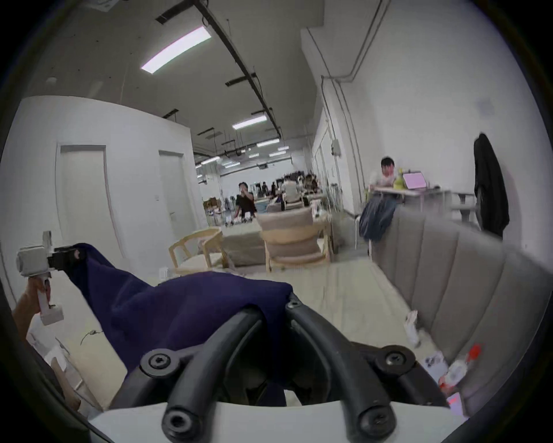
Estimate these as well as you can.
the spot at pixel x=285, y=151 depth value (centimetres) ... 718.7
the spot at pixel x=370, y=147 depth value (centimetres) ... 289.8
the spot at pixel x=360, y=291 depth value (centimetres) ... 66.3
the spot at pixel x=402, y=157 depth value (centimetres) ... 190.6
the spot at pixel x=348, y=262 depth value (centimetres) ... 95.2
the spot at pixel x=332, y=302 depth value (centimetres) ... 65.2
